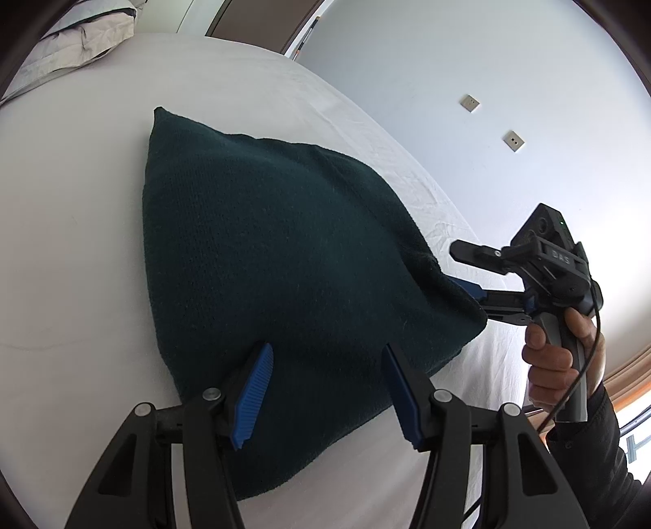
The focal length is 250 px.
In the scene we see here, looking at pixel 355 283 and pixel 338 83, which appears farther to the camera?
pixel 338 83

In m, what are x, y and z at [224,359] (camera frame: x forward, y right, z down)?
(0.106, -0.048, 0.037)

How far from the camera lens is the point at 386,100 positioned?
1.33 m

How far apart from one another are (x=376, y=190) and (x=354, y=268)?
4.45 inches

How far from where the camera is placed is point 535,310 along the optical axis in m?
0.19

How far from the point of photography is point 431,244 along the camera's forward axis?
35.7 cm

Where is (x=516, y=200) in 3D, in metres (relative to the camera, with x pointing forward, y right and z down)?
(0.966, 0.994, -0.418)

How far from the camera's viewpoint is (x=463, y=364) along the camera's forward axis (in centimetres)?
25.3

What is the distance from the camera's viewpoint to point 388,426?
0.537ft

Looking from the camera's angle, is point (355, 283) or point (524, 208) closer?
point (355, 283)

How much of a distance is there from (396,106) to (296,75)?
1.00 meters

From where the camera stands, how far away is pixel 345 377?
0.14 meters

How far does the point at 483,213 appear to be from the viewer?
1119mm

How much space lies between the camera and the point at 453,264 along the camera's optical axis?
36.8cm

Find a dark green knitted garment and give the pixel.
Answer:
(285, 265)

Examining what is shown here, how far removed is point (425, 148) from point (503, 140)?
1.588 ft

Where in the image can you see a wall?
(488, 81)

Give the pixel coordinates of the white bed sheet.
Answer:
(81, 244)

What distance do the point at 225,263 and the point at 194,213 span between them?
0.115 feet

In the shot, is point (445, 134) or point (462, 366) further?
point (445, 134)
